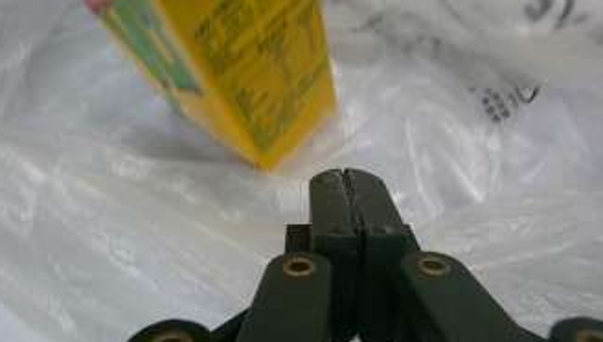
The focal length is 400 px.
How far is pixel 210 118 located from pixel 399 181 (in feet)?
0.23

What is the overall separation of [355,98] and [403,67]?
2.4 cm

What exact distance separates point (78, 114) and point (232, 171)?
87 mm

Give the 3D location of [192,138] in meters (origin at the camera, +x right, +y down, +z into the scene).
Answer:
(-0.046, -0.013, 0.172)

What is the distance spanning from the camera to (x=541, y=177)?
0.14 metres

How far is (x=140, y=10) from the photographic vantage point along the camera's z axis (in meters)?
0.09

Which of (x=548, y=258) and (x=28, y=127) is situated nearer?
(x=548, y=258)

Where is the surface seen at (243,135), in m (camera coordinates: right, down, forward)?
(-0.017, -0.011, 0.122)

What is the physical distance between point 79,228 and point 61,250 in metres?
0.01

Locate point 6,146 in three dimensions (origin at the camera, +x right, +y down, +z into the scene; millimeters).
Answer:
(-137, -11, 191)

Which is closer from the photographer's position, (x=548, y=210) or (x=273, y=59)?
(x=273, y=59)

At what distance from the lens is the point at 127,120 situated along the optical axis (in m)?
0.18

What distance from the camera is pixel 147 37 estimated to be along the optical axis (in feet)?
0.34

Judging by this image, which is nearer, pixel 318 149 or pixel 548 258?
pixel 548 258

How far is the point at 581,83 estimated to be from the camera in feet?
0.48

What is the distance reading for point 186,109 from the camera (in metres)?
0.15

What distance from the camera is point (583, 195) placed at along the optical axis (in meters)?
0.13

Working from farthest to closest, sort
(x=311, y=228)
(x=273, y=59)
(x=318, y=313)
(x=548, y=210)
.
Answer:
(x=548, y=210) > (x=273, y=59) > (x=311, y=228) > (x=318, y=313)

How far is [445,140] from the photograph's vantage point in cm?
14.8

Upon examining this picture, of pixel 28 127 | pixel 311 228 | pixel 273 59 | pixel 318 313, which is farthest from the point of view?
pixel 28 127

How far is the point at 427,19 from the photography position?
0.16 metres

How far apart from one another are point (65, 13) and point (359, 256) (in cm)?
22.5
